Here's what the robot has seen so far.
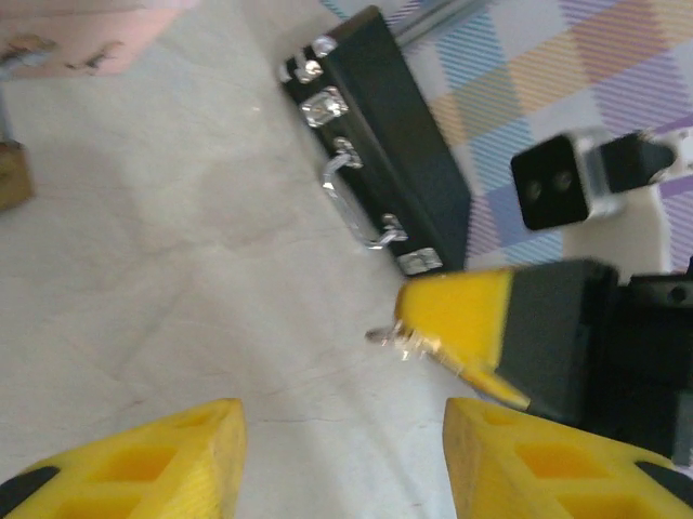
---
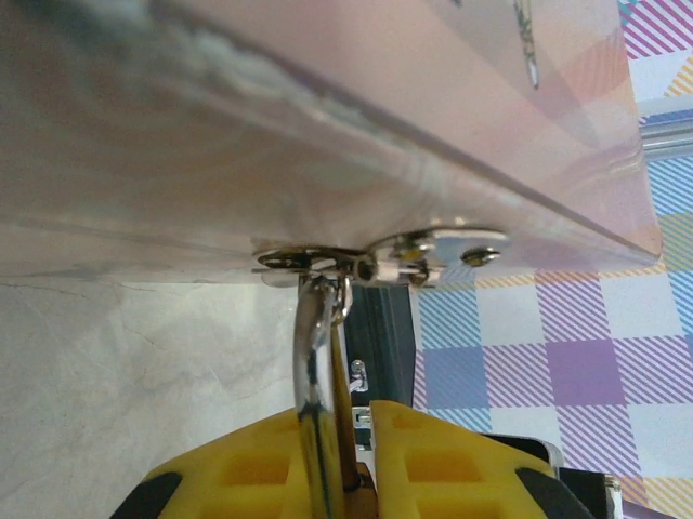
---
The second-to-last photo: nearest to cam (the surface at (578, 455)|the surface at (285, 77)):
surface at (578, 455)
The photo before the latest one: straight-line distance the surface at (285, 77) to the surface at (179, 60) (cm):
11.3
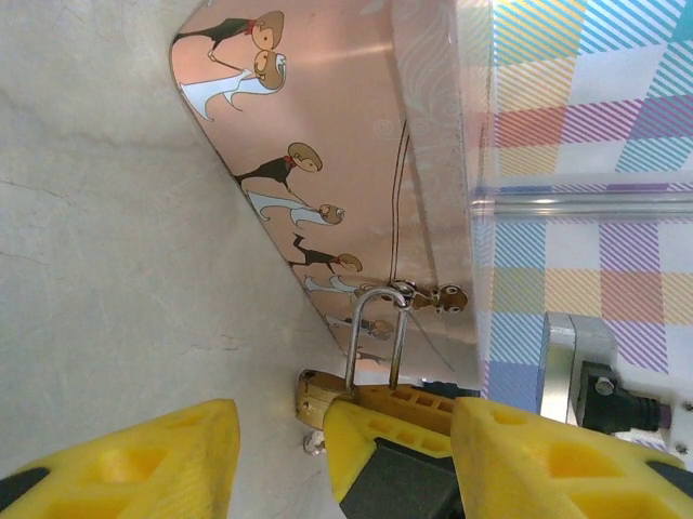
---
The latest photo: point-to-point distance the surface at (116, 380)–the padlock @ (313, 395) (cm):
10.9
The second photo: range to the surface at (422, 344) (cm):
65.5
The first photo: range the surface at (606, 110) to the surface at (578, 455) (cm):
62.8
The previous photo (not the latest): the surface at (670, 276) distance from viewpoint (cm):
59.6
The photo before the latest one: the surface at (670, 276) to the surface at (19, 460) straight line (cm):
73.6
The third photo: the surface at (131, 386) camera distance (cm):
12.0
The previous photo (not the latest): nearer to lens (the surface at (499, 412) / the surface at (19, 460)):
surface at (19, 460)
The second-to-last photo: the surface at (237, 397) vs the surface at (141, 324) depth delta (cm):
7.0
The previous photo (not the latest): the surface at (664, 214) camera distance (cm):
62.2
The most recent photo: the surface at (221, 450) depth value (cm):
8.1
